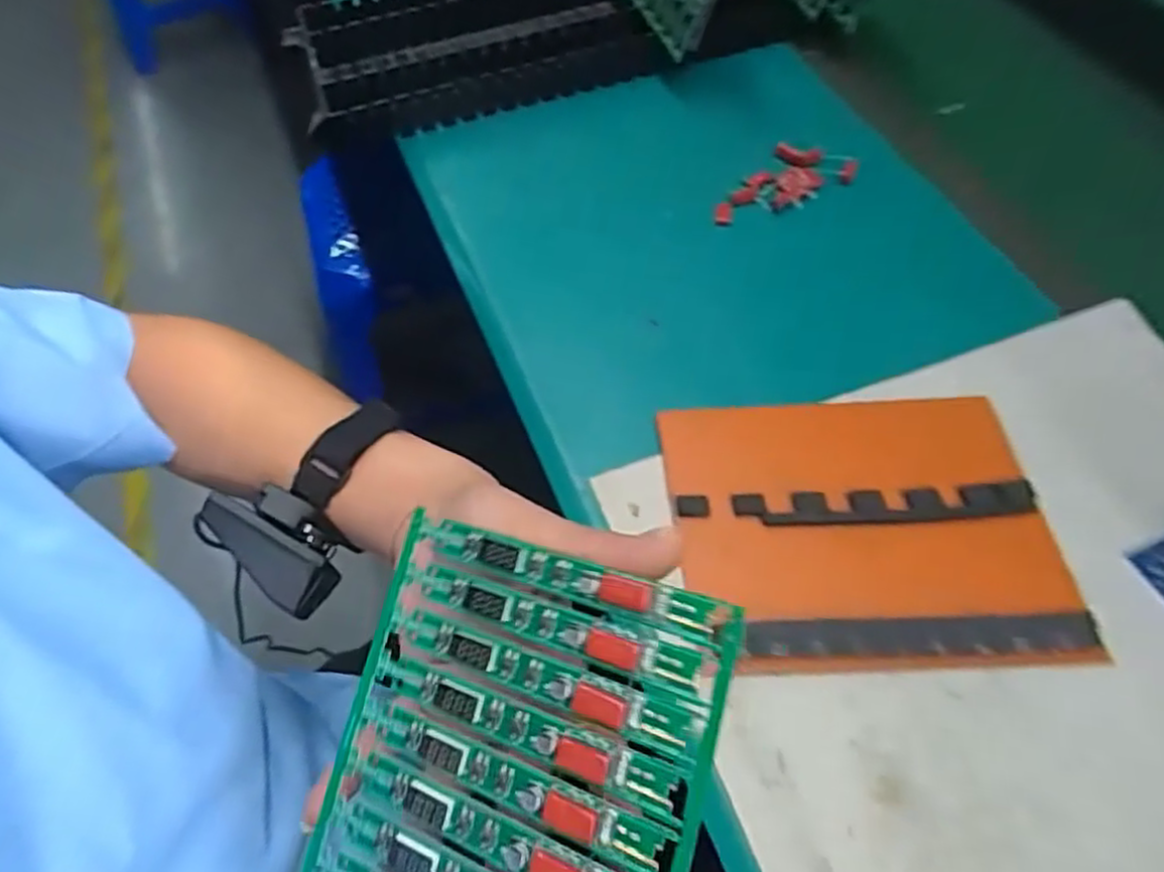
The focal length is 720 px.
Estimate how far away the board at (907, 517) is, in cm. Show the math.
Opposite edges: (680, 569), (1063, 553)
Actual size ≈ 18.1 cm
Size in pixels = √((1063 - 680)² + (569 - 553)²) = 383 px
Depth = focal length × actual size / size in pixels = 720 × 18.1 / 383 = 34.0 cm
